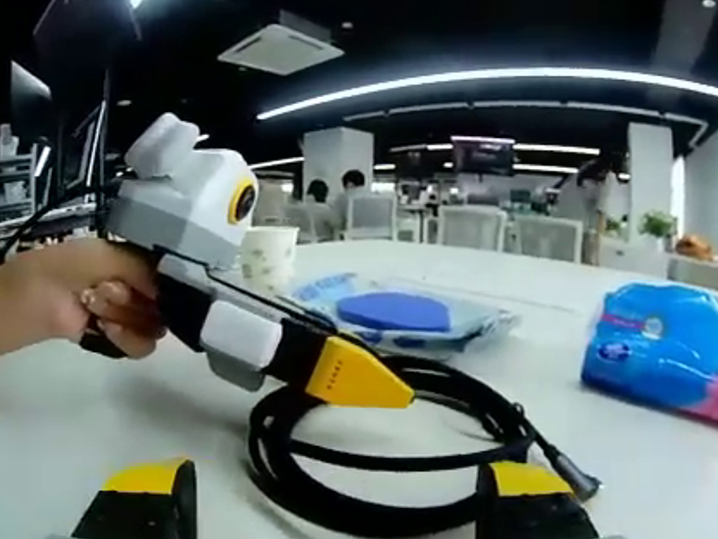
Query: Is the point at (x=344, y=246) less than 0.7 metres out from the lens?
Options: Yes | No
Result: No
Query: Is the dark monitor at (x=80, y=47) less than 0.43 metres out from the lens?
Options: No | Yes
Result: No
Query: Is the point at (x=516, y=336) less than 0.2 metres out from the lens?
Options: Yes | No
Result: No
Query: Is the point at (x=365, y=494) less than 0.06 metres out from the lens?
Options: No | Yes
Result: No
Query: Is the point at (x=620, y=142) less than 2 metres out from the lens?
Options: No | Yes
Result: No
Query: Is the point at (x=197, y=453) less than 0.3 metres out from the lens?
Options: No | Yes
Result: Yes
